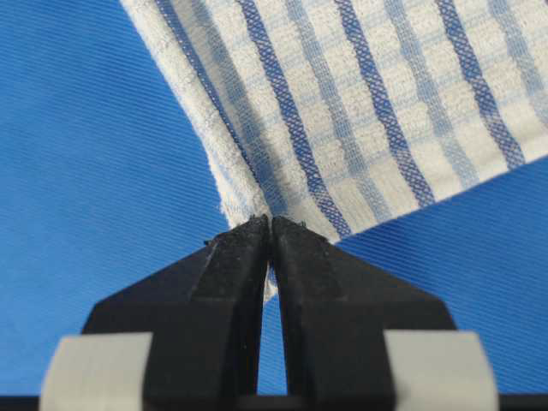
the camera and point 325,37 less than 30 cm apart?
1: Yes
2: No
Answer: 1
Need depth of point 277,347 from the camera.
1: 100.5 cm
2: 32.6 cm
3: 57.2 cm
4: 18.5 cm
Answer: 4
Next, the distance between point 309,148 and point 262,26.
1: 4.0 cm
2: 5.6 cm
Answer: 1
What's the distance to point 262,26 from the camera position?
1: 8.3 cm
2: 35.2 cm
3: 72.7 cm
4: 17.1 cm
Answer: 4
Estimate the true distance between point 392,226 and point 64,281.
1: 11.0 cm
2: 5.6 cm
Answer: 1
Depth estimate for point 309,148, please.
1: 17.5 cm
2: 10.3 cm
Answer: 1
